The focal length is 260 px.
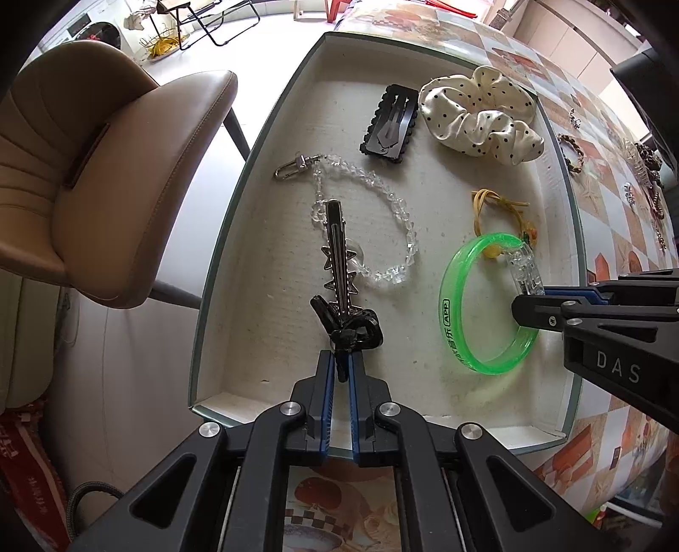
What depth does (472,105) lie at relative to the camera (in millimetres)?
142

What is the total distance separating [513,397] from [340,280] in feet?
0.438

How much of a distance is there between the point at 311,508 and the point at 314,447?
0.097 meters

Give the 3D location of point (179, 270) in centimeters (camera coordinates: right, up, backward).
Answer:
(-52.1, 6.4, -72.1)

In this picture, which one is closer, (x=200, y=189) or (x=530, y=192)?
(x=530, y=192)

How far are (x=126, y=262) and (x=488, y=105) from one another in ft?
1.438

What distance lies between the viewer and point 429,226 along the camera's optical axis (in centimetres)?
14.6

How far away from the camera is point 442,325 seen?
12.6cm

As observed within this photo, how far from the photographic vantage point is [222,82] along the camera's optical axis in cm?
33.5

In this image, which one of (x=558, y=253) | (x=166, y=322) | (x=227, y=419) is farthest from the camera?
(x=166, y=322)

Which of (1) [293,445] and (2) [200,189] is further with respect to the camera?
(2) [200,189]

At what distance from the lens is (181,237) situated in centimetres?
74.0

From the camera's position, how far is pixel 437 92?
0.445ft

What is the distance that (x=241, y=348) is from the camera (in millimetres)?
131

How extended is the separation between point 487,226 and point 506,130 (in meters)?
0.070

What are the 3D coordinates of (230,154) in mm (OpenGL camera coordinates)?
(-409, 494, -798)

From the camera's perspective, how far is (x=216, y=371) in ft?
0.380
